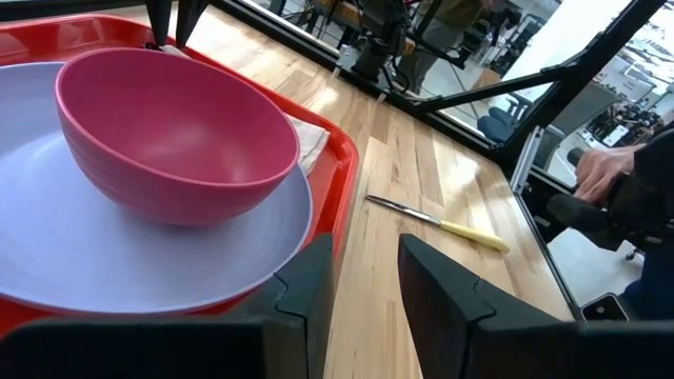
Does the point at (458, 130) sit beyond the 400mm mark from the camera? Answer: yes
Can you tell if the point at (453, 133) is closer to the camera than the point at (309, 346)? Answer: no
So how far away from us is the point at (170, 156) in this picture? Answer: about 288mm
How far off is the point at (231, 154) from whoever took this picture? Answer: about 301mm
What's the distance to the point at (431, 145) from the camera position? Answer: about 680mm
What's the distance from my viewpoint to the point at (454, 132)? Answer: about 769mm
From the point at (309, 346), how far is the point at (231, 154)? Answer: about 258mm
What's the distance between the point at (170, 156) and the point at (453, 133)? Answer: about 636mm
